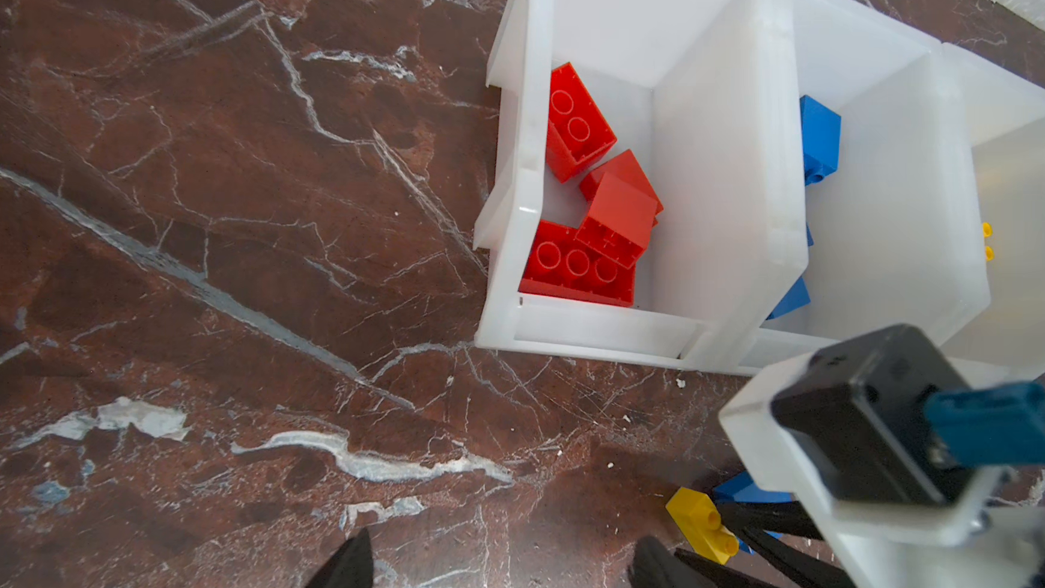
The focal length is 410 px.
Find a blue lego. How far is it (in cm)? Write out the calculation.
Pixel: (818, 116)
Edge pixels: (819, 103), (824, 177)
Span in the image = sqrt((824 - 819)^2 + (177 - 103)^2) = 74 px
Real span ≈ 4.5 cm
Depth = focal length * real span / span in the image = 410 * 4.5 / 74 = 24.9 cm
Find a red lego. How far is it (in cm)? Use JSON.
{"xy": [581, 137], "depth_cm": 21.9}
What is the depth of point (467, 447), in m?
0.199
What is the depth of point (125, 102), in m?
0.178
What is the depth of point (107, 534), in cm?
15.6
